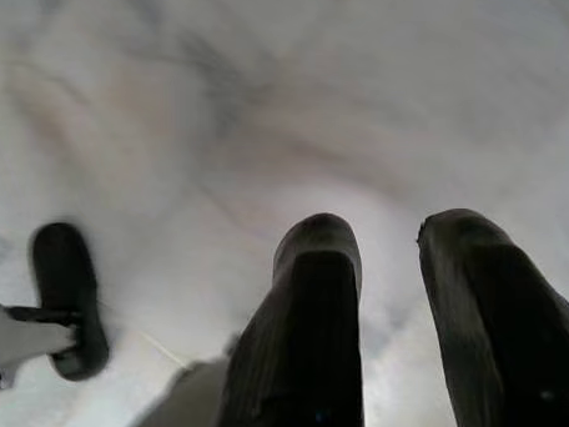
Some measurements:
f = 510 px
Input: Which is further off, the point at (513,192) or the point at (14,351)?
Output: The point at (513,192)
Input: what depth is the point at (68,249) at
[cm]
Output: 66.3 centimeters
Input: Depth to the point at (102,130), please. [cm]
Output: 68.1 centimeters
Input: How far away from the viewer does the point at (263,226) sit, in cm?
Output: 66.6 centimeters
Input: what depth is the point at (46,376) at
[cm]
Output: 69.1 centimeters
Input: quick q: the point at (472,142) under 160 centimeters from the cam? Answer yes or no.
Output: Yes
Input: Give an estimate of the distance between the point at (263,226) and the point at (14,351). [cm]
Output: 30.3 centimeters
Input: Now find how far the point at (102,130) is from the point at (46,376). [cm]
Output: 32.8 centimeters
